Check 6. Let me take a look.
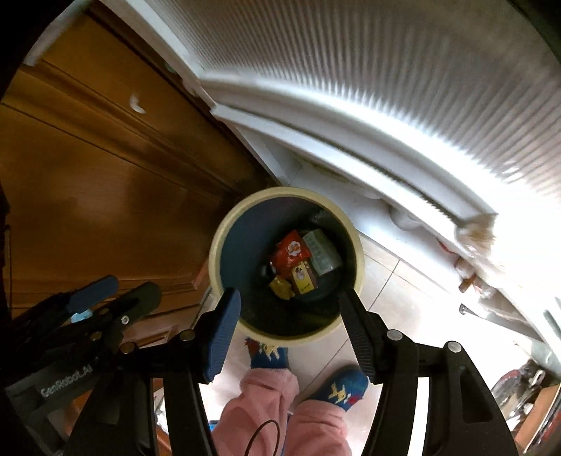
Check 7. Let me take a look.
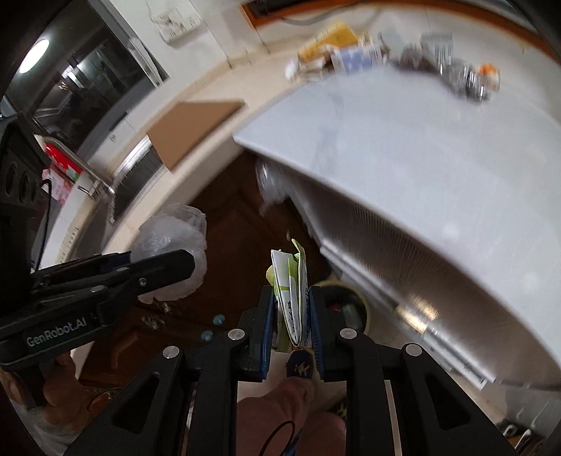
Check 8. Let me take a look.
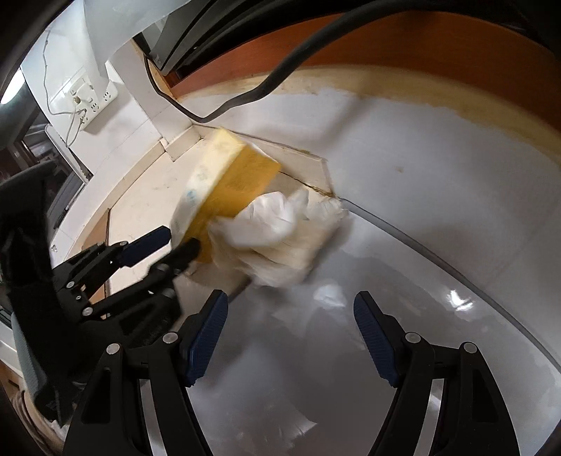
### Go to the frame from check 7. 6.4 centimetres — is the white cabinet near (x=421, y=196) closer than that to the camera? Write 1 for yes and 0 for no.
0

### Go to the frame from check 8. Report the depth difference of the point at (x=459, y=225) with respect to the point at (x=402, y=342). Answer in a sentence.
The extra depth of the point at (x=459, y=225) over the point at (x=402, y=342) is 4 centimetres.

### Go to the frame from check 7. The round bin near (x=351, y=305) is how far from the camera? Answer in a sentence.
From the lens, the round bin near (x=351, y=305) is about 73 centimetres away.

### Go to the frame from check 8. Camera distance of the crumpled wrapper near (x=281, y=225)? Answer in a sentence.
The photo places the crumpled wrapper near (x=281, y=225) at a depth of 16 centimetres.

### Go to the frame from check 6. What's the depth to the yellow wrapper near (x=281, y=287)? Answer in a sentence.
The distance from the camera to the yellow wrapper near (x=281, y=287) is 51 centimetres.

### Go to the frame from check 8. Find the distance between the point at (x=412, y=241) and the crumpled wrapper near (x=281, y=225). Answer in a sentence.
Between the point at (x=412, y=241) and the crumpled wrapper near (x=281, y=225), the distance is 11 centimetres.

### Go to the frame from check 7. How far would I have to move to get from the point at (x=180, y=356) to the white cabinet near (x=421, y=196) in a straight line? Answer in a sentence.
A straight line from the point at (x=180, y=356) to the white cabinet near (x=421, y=196) would be 17 centimetres long.

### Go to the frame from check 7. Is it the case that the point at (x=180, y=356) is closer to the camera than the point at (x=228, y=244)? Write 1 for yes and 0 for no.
1

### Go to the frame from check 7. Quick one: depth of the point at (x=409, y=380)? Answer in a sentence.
The camera is separated from the point at (x=409, y=380) by 5 centimetres.

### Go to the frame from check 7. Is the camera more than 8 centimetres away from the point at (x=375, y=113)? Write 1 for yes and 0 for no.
1

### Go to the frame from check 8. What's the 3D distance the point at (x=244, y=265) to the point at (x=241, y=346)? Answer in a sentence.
In the real scene, the point at (x=244, y=265) and the point at (x=241, y=346) are separated by 7 centimetres, point to point.

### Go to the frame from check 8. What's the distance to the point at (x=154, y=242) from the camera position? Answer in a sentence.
Seen from the camera, the point at (x=154, y=242) lies at a depth of 18 centimetres.

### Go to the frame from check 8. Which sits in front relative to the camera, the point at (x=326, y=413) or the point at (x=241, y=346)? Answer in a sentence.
Checking the point at (x=326, y=413) against the point at (x=241, y=346), the one with less depth is the point at (x=326, y=413).

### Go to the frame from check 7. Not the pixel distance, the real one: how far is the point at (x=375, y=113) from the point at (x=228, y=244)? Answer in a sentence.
The real-world distance between the point at (x=375, y=113) and the point at (x=228, y=244) is approximately 37 centimetres.

